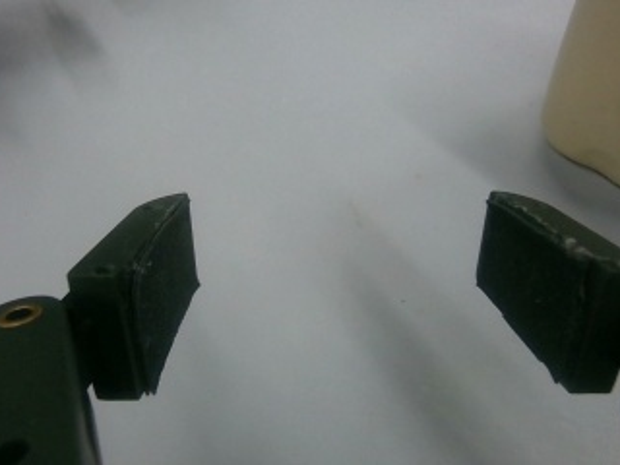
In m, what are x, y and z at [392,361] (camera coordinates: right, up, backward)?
(0.029, -0.046, -0.151)

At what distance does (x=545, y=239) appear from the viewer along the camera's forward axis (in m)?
0.080

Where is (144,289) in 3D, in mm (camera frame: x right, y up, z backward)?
(-29, -10, -74)

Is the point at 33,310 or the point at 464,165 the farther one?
the point at 464,165

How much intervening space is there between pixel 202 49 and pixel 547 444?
0.910ft

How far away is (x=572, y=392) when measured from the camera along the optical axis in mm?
78

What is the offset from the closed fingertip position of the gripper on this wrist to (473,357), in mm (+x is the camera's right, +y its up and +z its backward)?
(48, -37, -33)

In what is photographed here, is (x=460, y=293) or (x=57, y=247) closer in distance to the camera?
(x=460, y=293)

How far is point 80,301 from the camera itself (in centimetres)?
7.0

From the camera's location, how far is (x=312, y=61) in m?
0.247

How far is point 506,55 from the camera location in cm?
21.7

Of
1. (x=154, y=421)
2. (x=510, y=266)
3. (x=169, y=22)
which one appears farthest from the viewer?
(x=169, y=22)

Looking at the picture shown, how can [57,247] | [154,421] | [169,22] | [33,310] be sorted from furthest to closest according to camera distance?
[169,22] > [57,247] > [154,421] > [33,310]

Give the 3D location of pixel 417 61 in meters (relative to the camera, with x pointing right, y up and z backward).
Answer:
(0.059, 0.094, -0.229)

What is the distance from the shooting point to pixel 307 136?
21.7 centimetres

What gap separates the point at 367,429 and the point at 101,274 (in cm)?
10.8

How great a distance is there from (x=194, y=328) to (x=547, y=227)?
0.138m

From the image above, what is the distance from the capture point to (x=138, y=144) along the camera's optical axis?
0.241m

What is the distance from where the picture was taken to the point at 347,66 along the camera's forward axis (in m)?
0.238

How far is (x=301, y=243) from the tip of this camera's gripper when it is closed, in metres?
0.073

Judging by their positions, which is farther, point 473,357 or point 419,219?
point 419,219

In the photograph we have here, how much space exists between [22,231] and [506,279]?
23.9cm

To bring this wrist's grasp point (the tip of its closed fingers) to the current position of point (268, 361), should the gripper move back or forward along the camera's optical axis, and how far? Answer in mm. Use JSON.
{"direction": "forward", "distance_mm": 48}

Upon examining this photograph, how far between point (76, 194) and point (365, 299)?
17.1 centimetres

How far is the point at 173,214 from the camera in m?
0.090

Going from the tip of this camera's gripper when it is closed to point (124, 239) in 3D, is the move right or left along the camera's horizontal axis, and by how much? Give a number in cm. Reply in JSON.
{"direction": "left", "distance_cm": 4.3}

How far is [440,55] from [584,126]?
3.84 inches
